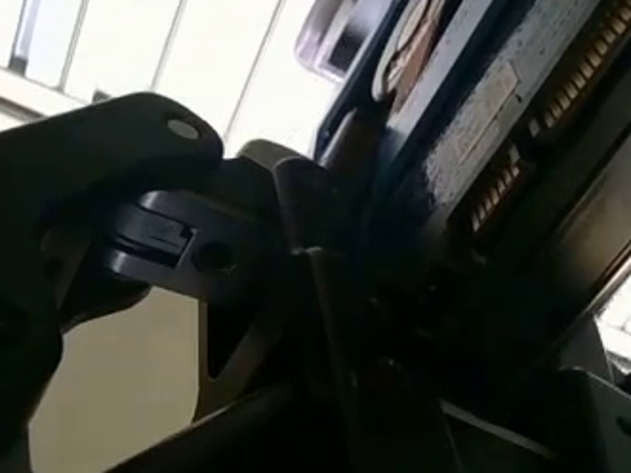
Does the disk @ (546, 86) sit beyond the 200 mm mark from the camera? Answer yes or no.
no

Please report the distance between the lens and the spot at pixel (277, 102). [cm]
36.1 cm

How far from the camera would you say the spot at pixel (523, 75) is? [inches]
3.8 in

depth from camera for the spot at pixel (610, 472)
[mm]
80 mm

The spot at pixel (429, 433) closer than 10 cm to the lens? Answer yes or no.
yes

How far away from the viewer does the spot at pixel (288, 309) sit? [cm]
9.2 cm

